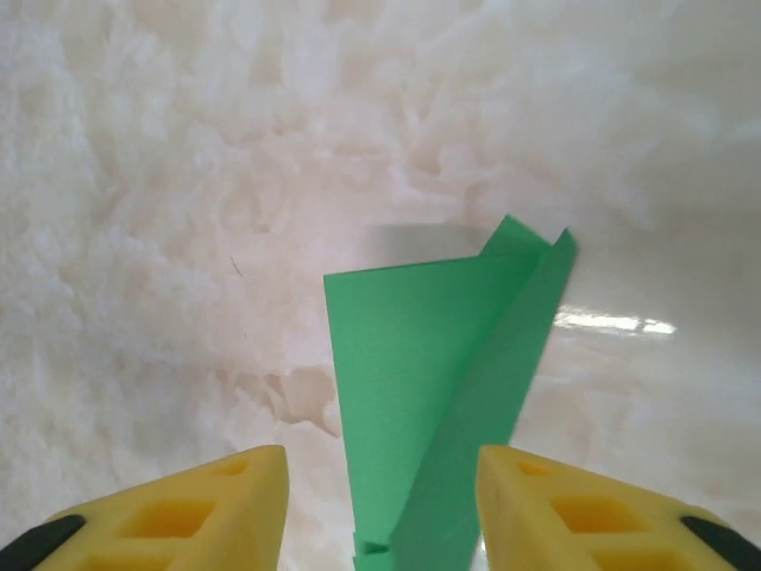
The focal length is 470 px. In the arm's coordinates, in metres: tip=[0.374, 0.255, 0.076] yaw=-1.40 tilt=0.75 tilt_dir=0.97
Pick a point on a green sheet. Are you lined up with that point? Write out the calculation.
Green sheet: pixel (440, 339)
Where the gripper would land, going straight down: (497, 408)
Gap right in the picture ≈ -0.015 m
Gap up in the picture ≈ 0.022 m
Picture right, in the arm's axes = (cos(yaw), sin(yaw)) = (cos(-1.40), sin(-1.40)) = (0.170, -0.985)
Picture up, in the arm's axes = (-sin(yaw), cos(yaw)) = (0.985, 0.170)
Move = gap right × picture right + gap up × picture up = -0.015 × (0.170, -0.985) + 0.022 × (0.985, 0.170) = (0.019, 0.019) m
New position = tip + move = (0.374, 0.255) + (0.019, 0.019) = (0.393, 0.274) m
Length of the move = √(0.019² + 0.019²) = 0.027 m
Lined up (within 0.02 m)? 0.027 ≥ 0.02, so no
